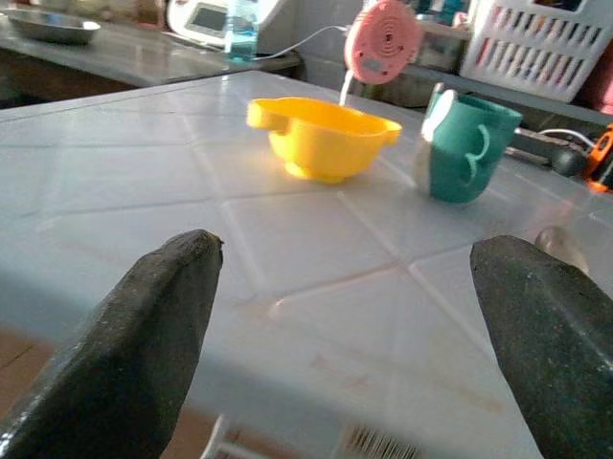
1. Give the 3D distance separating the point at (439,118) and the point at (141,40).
about 31.9 inches
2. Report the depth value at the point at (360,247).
about 10.8 inches
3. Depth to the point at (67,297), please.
about 7.1 inches
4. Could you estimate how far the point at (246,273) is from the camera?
about 8.7 inches
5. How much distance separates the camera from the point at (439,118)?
about 13.8 inches
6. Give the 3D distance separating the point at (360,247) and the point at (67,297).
about 7.0 inches
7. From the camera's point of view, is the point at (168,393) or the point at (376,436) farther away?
the point at (376,436)
